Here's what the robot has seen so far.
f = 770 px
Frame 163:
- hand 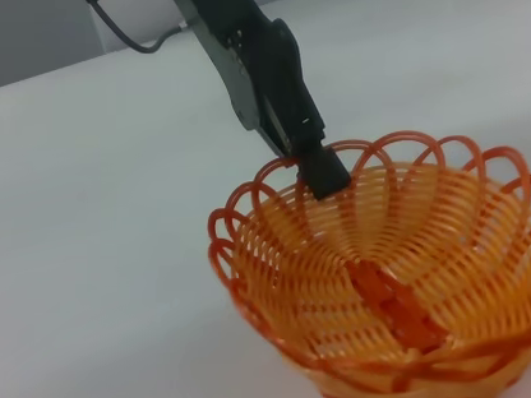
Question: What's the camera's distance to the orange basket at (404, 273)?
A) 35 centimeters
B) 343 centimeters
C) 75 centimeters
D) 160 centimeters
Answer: A

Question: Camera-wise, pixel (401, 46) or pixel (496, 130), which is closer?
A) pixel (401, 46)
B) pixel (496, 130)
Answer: B

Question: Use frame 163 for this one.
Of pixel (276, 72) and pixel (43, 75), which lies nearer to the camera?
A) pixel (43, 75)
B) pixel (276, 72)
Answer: B

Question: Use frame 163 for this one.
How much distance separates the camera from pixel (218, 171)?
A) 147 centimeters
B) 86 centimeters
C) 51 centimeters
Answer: C

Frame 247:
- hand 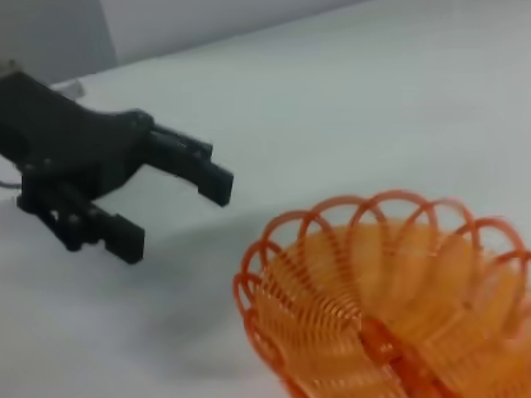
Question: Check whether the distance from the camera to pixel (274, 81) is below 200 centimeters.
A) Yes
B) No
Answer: A

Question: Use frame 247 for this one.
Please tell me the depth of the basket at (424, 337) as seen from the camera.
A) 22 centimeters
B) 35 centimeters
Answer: B

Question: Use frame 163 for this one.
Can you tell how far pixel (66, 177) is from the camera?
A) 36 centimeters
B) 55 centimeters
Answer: B

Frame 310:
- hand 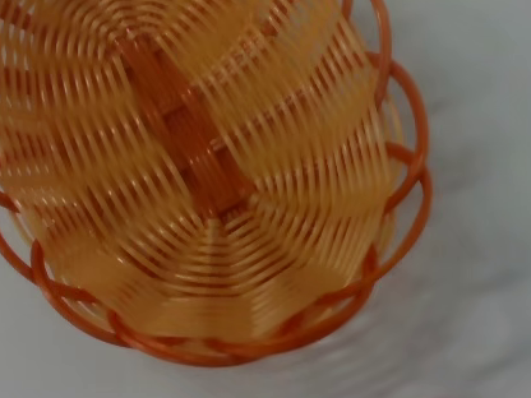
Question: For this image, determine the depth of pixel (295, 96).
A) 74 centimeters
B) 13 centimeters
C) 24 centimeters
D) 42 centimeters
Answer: C

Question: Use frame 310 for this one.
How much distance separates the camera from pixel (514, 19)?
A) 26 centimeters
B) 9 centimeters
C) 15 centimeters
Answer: A

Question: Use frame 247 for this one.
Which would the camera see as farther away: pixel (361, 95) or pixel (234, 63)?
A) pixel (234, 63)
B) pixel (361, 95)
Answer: A

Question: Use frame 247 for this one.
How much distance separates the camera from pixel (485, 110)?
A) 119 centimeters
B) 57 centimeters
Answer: B

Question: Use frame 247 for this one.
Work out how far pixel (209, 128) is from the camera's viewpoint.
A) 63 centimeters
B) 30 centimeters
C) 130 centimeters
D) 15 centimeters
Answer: A

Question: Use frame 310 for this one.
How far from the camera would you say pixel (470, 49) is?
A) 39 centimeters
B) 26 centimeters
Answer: B

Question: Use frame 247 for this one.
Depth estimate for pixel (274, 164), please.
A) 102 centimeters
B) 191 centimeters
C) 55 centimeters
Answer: C

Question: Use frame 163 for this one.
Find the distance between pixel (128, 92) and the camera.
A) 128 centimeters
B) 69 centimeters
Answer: B

